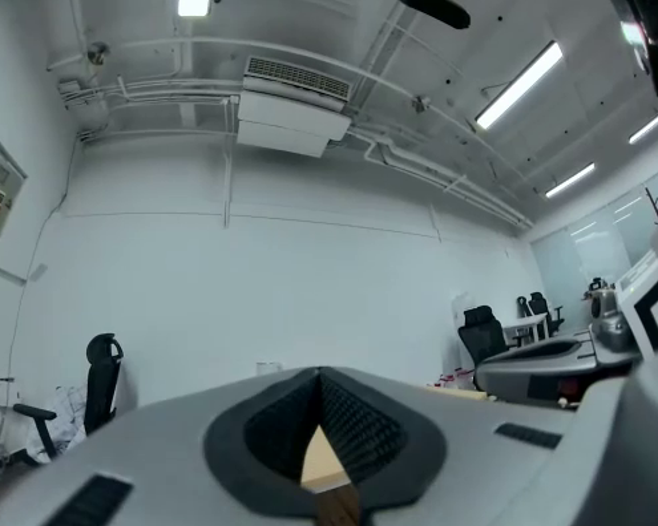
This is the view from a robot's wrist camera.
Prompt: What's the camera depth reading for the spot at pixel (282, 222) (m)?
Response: 1.64 m

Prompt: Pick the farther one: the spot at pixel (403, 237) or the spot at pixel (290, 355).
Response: The spot at pixel (403, 237)

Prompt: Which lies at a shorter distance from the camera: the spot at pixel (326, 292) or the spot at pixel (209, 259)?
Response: The spot at pixel (209, 259)

